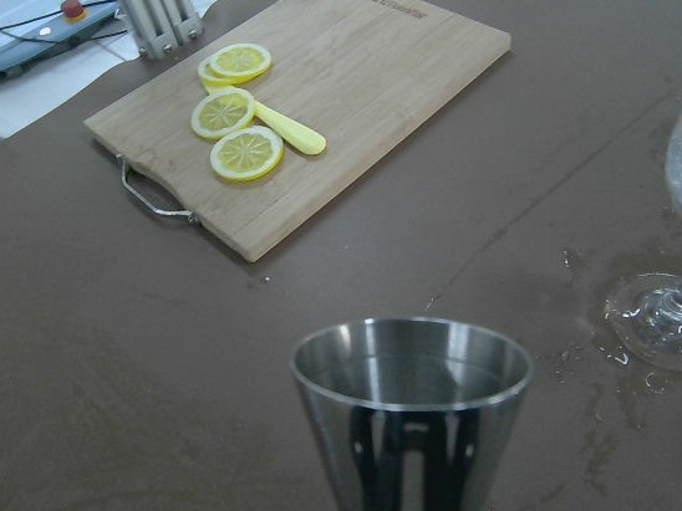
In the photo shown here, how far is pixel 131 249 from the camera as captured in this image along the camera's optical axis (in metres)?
0.455

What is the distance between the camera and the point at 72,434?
14.53 inches

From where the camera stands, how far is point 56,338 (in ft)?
1.359

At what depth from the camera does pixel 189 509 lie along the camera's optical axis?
33.2cm

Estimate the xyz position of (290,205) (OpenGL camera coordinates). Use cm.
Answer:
(-3.8, 3.8, -43.7)

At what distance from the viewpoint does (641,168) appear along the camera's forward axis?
1.434 ft

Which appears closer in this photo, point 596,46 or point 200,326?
point 200,326

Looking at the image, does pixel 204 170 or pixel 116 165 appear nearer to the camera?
pixel 204 170

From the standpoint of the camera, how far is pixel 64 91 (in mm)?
777

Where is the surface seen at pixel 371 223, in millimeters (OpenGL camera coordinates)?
(23, 25, -439)

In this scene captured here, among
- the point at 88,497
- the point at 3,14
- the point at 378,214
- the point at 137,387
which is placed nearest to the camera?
the point at 88,497

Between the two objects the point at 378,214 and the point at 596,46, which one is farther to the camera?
the point at 596,46

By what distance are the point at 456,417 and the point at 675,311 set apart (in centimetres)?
27.7

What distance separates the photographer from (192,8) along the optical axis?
0.595 metres

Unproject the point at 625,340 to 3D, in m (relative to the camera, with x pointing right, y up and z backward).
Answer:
(0.177, -0.053, -0.356)

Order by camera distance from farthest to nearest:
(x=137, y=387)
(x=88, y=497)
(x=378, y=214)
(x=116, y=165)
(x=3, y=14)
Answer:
(x=3, y=14) > (x=116, y=165) > (x=378, y=214) > (x=137, y=387) > (x=88, y=497)

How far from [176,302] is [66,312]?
8.2 cm

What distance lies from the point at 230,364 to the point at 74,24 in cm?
66.8

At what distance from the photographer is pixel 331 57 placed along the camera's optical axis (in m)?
0.545

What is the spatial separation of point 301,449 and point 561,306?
0.189 metres

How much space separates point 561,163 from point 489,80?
0.389 feet

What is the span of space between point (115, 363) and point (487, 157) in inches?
12.52

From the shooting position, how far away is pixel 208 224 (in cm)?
44.2
